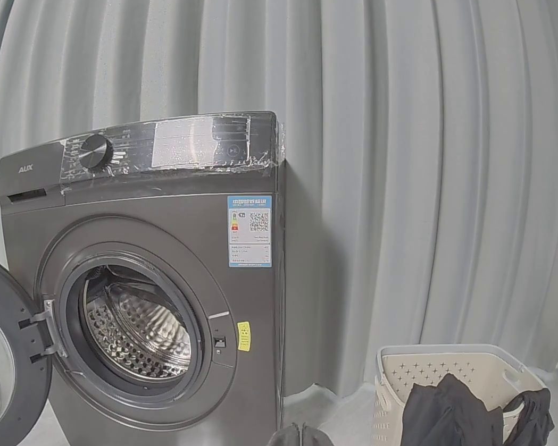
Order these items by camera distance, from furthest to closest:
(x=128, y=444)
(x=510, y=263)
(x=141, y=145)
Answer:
1. (x=510, y=263)
2. (x=128, y=444)
3. (x=141, y=145)

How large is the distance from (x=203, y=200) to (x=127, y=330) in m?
0.492

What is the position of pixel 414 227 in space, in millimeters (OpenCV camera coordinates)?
(433, 3, 840)

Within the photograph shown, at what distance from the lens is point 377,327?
922 mm

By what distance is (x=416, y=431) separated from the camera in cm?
34.5

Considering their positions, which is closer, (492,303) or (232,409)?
(232,409)

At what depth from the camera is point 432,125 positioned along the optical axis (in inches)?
31.02

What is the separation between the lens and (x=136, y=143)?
1.400 feet

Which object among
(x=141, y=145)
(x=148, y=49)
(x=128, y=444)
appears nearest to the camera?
(x=141, y=145)

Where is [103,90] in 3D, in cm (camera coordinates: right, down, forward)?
(-62.8, -50.8, 89.8)

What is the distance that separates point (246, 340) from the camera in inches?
17.29

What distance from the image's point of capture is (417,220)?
0.831 meters

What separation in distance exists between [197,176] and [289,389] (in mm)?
824

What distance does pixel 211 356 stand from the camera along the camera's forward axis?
45.3 centimetres

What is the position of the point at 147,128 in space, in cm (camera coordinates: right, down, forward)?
(-21.2, -16.0, 42.9)

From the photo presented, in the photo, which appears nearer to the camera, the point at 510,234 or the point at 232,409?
the point at 232,409

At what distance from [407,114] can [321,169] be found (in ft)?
1.111

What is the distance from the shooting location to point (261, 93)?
35.46 inches

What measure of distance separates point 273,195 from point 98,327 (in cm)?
53.1

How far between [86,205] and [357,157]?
2.300 feet

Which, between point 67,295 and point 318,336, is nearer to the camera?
point 67,295

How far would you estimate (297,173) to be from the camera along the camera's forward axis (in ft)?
2.713

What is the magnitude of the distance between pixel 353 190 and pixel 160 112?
2.227 feet
